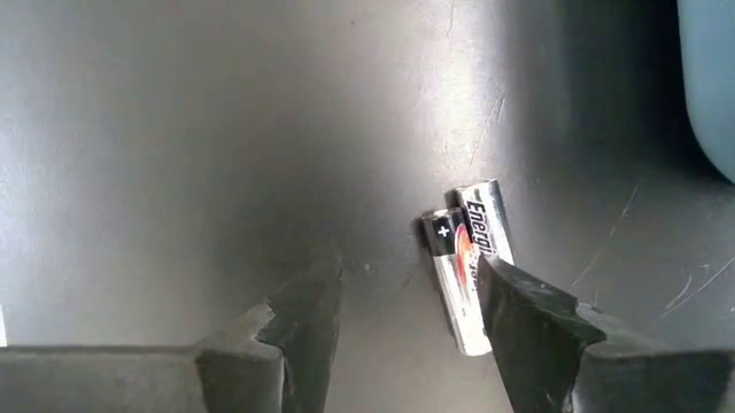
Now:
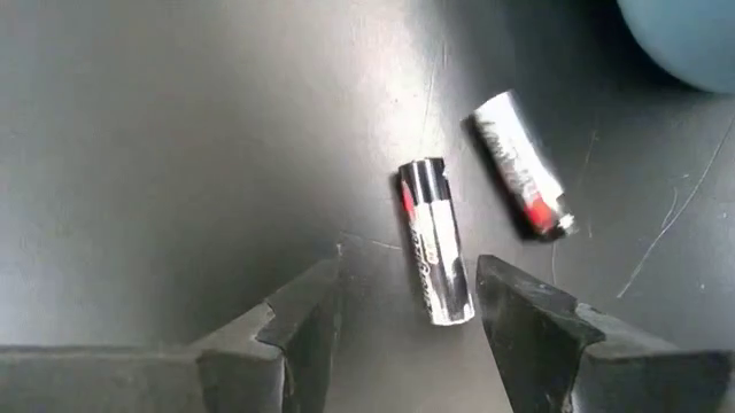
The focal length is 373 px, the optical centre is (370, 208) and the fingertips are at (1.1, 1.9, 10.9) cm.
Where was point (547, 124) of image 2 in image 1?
[581, 196]
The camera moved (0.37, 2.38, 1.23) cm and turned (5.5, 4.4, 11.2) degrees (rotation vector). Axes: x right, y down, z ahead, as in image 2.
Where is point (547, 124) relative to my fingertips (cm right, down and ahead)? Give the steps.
In image 1: (581, 196)
Lens distortion: small
Corrected for the turn = (581, 196) rotated by (-5.5, -4.4, -11.2) degrees = (542, 195)
Disparity in y = 195 - 124 = 71 px
Pixels from centre = 195 - 208 = -13 px
Depth = (focal length × move down - pixels from centre × move ahead) / disparity = (373 × 2.38 - (-13) × 1.23) / 71 = (887.74 - (-15.99)) / 71 = 903.73 / 71 = 12.7 cm
Right of the camera = (x - centre x) × depth / focal length = (547 - 370) × 12.7 / 373 = 6.0 cm
Down from the camera = (y - centre y) × depth / focal length = (124 - 208) × 12.7 / 373 = -2.9 cm
From the fingertips = (right, down, depth) - fingertips = (6.0, -2.9, 12.7) - (1.1, 1.9, 10.9) = (4.9, -4.8, 1.8) cm
Is that point where the fingertips would close? no
